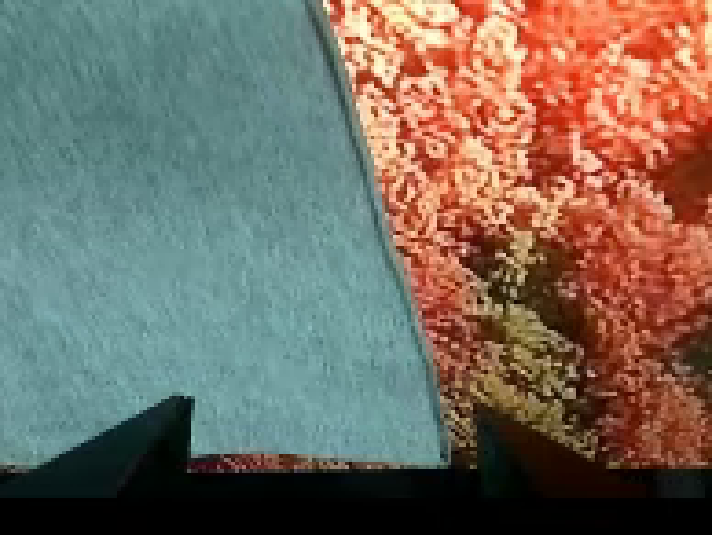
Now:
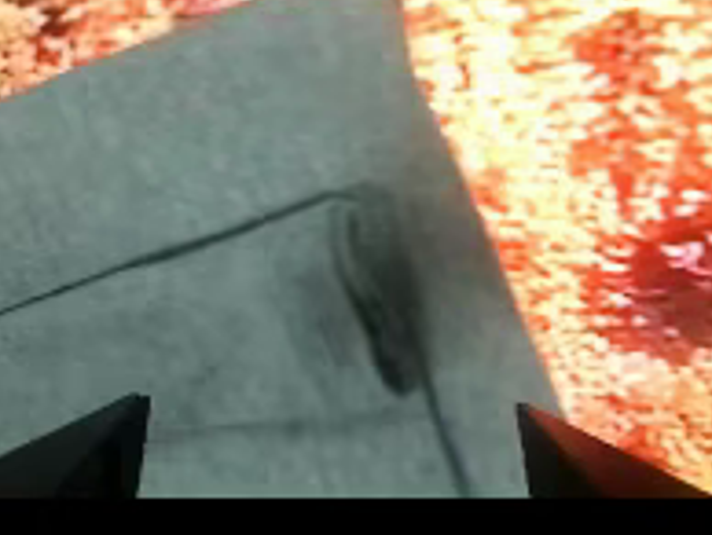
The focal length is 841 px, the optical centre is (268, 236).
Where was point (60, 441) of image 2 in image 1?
on the gripper
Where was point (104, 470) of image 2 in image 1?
on the gripper
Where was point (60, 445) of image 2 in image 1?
on the gripper
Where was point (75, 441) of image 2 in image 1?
on the gripper
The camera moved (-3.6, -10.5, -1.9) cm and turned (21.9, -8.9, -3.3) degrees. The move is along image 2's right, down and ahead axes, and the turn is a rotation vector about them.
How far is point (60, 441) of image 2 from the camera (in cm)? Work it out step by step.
Same point in image 1: it moves with the camera, so can't triangulate
Depth: about 13.6 cm
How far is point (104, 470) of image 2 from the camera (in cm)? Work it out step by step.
Same point in image 1: it moves with the camera, so can't triangulate
Depth: about 14.1 cm
